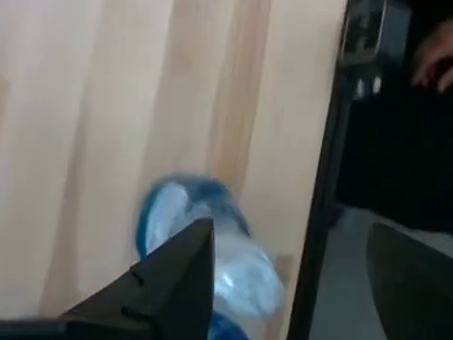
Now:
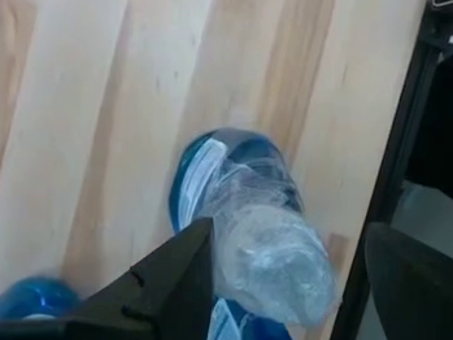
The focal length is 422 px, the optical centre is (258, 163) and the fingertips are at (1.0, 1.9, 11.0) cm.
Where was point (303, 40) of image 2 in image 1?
[240, 95]
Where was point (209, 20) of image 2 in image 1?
[160, 83]
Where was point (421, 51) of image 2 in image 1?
[337, 95]
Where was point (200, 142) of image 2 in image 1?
[160, 187]
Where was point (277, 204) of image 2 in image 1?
[232, 233]
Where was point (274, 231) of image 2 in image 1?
[238, 254]
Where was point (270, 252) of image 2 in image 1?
[231, 270]
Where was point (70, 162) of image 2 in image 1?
[44, 216]
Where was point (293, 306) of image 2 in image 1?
[254, 308]
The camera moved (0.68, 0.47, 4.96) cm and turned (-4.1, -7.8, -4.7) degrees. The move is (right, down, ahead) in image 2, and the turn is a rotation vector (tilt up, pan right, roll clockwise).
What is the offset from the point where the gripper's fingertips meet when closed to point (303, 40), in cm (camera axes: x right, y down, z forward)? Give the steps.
In image 1: (240, 95)
Lens distortion: small
Without the rotation = (240, 95) rotated by (4.1, 7.8, 4.7) degrees = (305, 64)
Disparity in y = 64 − 40 = 24 px
Pixels from centre = 64 − 163 = -99 px
Depth = (focal length × move down − pixels from centre × move ahead) / disparity = (422 × 0.47 − (-99) × 4.96) / 24 = (198.34 − (-491.04)) / 24 = 689.38 / 24 = 28.7 cm
Right of the camera = (x − centre x) × depth / focal length = (303 − 258) × 28.7 / 422 = 3.1 cm
Down from the camera = (y − centre y) × depth / focal length = (40 − 163) × 28.7 / 422 = -8.4 cm
From the fingertips = (right, down, depth) − fingertips = (3.1, -8.4, 28.7) − (1.0, 1.9, 11.0) = (2.1, -10.3, 17.7) cm
Would the fingertips close on that exact spot? no
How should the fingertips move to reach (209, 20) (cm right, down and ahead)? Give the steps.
In image 1: (160, 83)
Lens distortion: small
Without the rotation = (160, 83) rotated by (4.1, 7.8, 4.7) degrees = (226, 48)
Disparity in y = 48 − 20 = 28 px
Pixels from centre = 48 − 163 = -115 px
Depth = (focal length × move down − pixels from centre × move ahead) / disparity = (422 × 0.47 − (-115) × 4.96) / 28 = (198.34 − (-570.4)) / 28 = 768.74 / 28 = 27.5 cm
Right of the camera = (x − centre x) × depth / focal length = (209 − 258) × 27.5 / 422 = -3.2 cm
Down from the camera = (y − centre y) × depth / focal length = (20 − 163) × 27.5 / 422 = -9.3 cm
From the fingertips = (right, down, depth) − fingertips = (-3.2, -9.3, 27.5) − (1.0, 1.9, 11.0) = (-4.2, -11.2, 16.5) cm
Would the fingertips close on that exact spot? no
